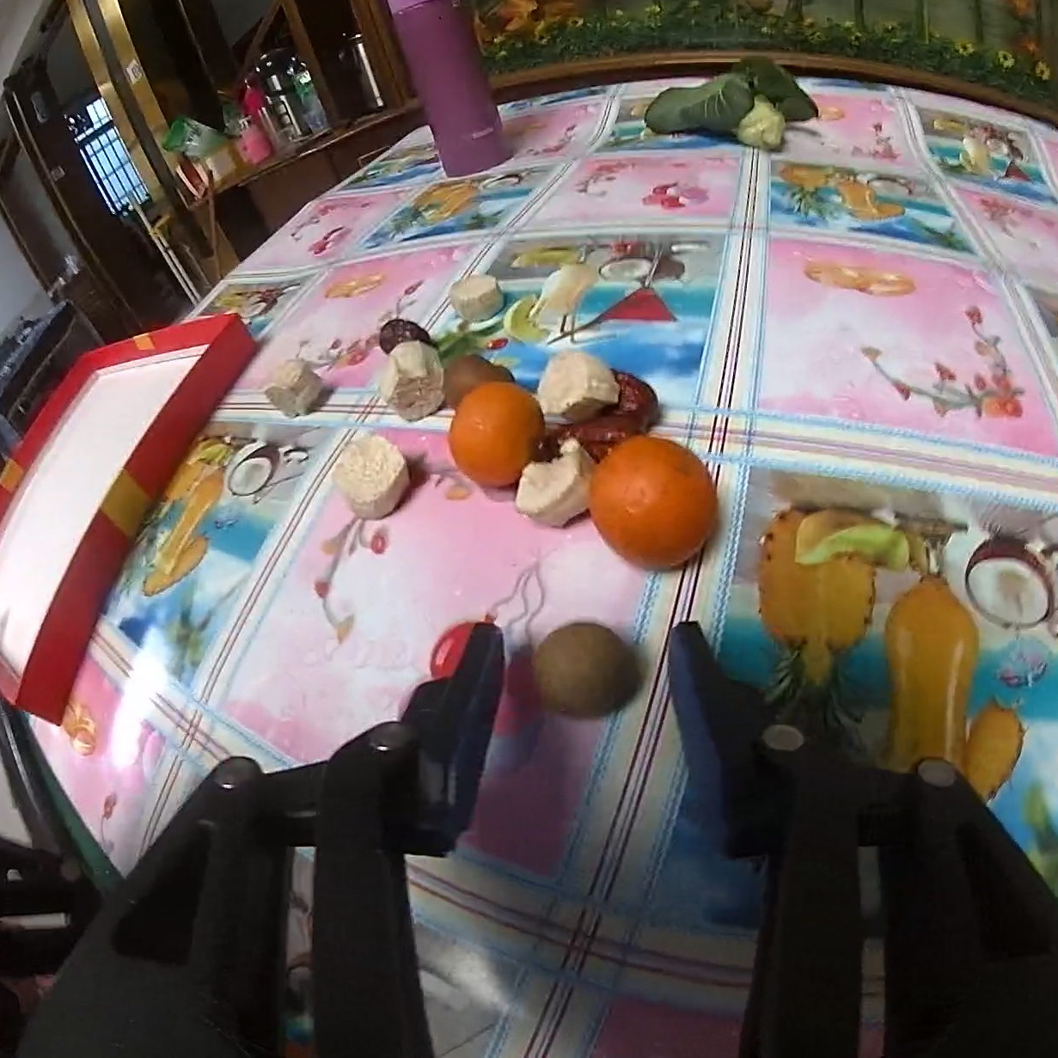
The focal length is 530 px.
**With one ping from a sonar on the camera, would it pick up the echo off the small brown round fruit near (586,671) before the one off the purple bottle near (448,101)?**
yes

**Trimming the image from the top edge downward, which of the purple bottle near (448,101) or the small brown round fruit near (586,671) stays visible longer?**
the small brown round fruit

**At a constant speed, which of the small brown round fruit near (586,671) or the purple bottle near (448,101) would the camera reach sooner if heading straight for it?**
the small brown round fruit

